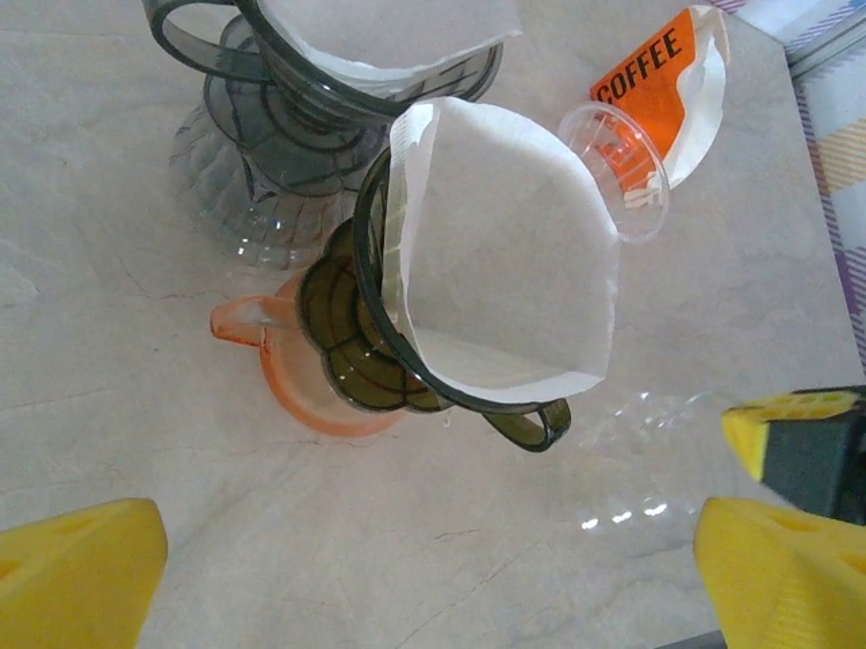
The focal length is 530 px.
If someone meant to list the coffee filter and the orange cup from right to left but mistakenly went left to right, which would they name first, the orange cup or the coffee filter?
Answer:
the orange cup
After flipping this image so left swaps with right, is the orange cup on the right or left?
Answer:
right
